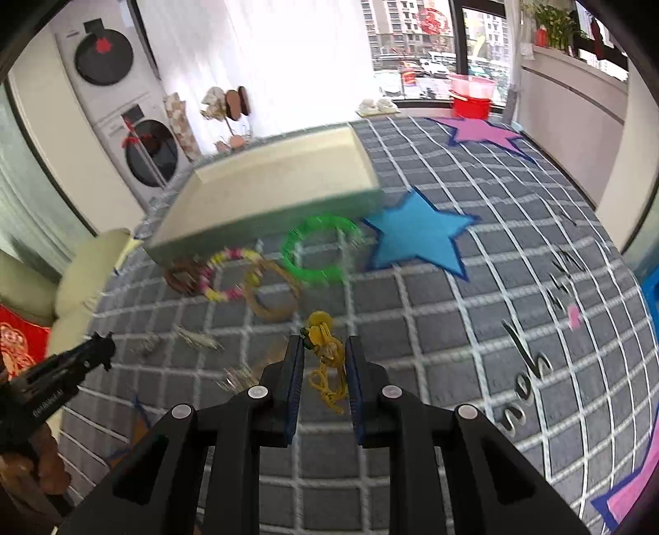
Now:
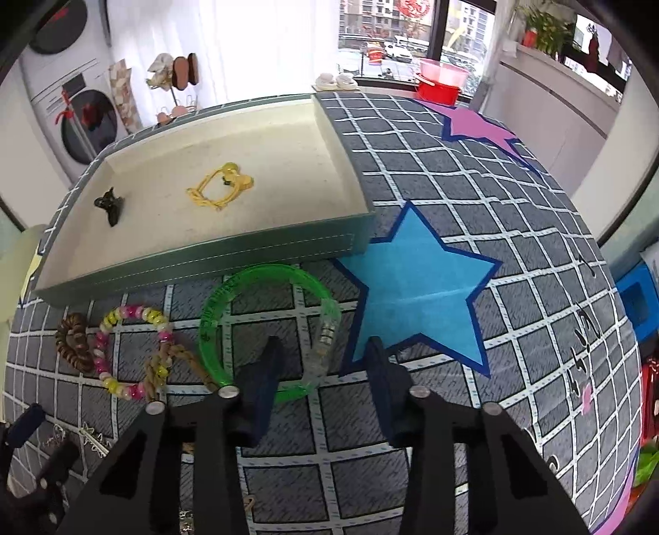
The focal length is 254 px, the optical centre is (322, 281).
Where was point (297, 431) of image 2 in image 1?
[336, 304]
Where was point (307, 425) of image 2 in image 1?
[342, 301]
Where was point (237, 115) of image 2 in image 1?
[292, 142]
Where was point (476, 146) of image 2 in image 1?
[476, 146]
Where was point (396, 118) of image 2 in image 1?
[412, 134]
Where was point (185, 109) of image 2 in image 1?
[241, 138]
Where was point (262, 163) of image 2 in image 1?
[317, 172]
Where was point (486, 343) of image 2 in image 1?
[464, 261]
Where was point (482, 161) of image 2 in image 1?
[478, 157]
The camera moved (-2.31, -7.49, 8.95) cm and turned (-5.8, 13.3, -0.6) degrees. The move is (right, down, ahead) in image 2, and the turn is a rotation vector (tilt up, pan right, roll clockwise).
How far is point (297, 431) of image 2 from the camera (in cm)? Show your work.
Same point in image 1: (336, 304)
Lens distortion: too large to triangulate
Estimated depth ≈ 10.7 cm
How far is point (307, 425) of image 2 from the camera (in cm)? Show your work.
Same point in image 1: (342, 301)
Lens distortion: too large to triangulate
Estimated depth ≈ 10.9 cm
